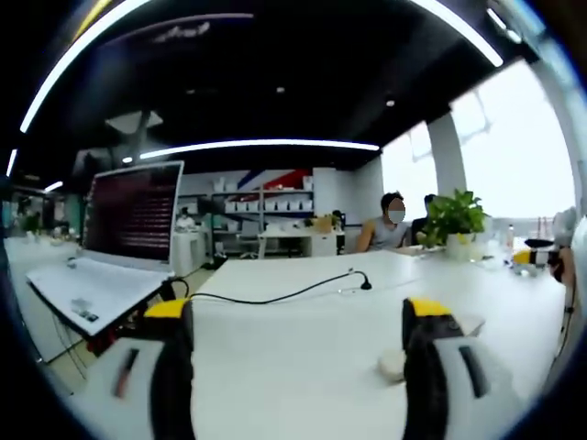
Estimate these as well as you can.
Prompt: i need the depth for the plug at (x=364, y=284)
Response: Approximately 545 mm.

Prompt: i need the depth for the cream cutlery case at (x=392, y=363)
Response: Approximately 200 mm.

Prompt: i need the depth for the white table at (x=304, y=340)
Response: Approximately 299 mm.

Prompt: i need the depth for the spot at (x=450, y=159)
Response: Approximately 2103 mm.

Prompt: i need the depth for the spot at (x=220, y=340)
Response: Approximately 278 mm.

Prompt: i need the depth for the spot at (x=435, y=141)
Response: Approximately 2368 mm.

